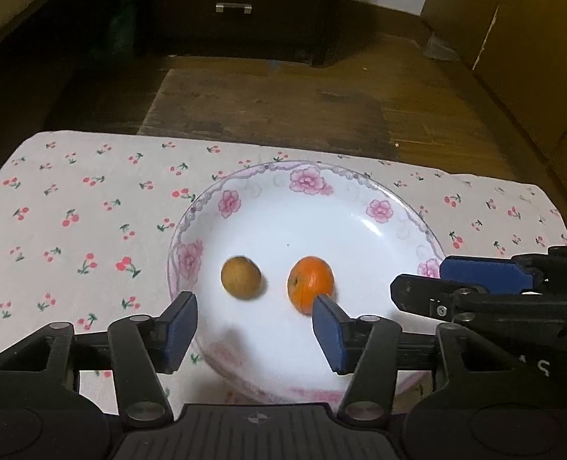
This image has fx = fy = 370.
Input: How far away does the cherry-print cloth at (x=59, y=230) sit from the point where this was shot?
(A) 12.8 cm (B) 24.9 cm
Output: (B) 24.9 cm
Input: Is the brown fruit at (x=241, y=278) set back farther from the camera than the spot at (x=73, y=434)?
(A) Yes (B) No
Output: (A) Yes
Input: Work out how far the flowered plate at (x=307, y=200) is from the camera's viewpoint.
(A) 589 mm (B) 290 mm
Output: (B) 290 mm
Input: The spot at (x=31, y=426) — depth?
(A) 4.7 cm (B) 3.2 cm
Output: (A) 4.7 cm
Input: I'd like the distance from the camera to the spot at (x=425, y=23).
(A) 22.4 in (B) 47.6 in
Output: (B) 47.6 in
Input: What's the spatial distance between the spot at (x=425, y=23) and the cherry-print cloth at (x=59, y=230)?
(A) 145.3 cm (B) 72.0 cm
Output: (A) 145.3 cm
